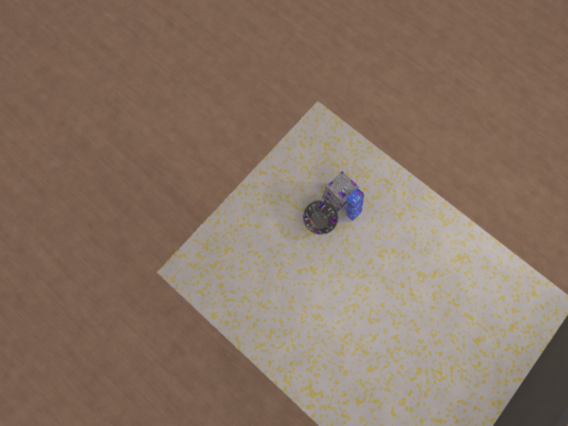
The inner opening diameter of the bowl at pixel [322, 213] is 10.5 cm.
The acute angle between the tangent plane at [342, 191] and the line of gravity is 90 deg.
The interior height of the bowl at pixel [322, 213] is 4.5 cm.
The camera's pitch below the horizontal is 77 deg.
